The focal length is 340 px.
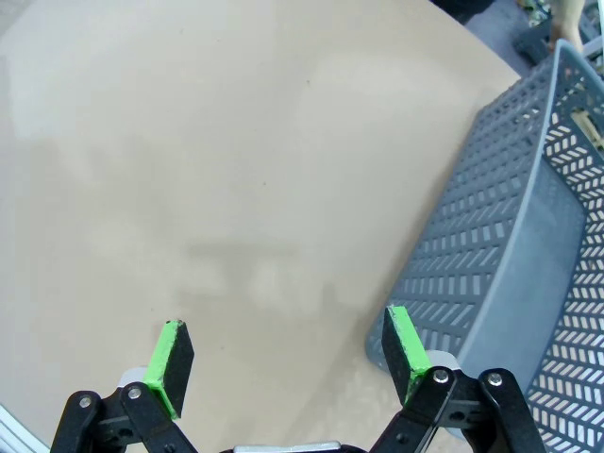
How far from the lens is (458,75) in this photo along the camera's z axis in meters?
0.305

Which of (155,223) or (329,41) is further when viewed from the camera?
(329,41)

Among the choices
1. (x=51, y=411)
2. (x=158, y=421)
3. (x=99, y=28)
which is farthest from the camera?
(x=99, y=28)

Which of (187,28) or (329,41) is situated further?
(329,41)

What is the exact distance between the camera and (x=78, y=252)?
222 millimetres

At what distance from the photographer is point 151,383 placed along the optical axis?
9.0 cm

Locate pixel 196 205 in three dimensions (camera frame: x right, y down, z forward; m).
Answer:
(-0.076, -0.022, 0.243)

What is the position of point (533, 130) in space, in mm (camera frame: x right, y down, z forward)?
(148, -66, 176)

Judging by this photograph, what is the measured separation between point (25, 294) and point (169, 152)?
16.8cm

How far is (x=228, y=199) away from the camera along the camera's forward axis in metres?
0.248

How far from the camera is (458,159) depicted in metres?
0.291

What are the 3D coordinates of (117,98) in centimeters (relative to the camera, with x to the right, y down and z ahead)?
(-15.1, -11.3, 24.0)

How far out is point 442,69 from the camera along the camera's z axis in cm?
30.2

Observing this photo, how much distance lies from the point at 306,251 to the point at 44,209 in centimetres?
21.3

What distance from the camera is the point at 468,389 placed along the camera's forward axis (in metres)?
0.088

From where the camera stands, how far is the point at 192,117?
0.250 meters

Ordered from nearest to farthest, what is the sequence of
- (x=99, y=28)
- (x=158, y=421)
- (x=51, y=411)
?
(x=158, y=421) → (x=51, y=411) → (x=99, y=28)

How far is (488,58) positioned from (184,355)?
41.3 cm

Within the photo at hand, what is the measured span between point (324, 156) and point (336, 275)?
93 millimetres

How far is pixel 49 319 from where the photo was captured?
211mm

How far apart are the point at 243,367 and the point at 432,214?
0.195 metres

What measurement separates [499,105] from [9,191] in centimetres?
43.5

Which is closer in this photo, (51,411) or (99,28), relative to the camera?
(51,411)
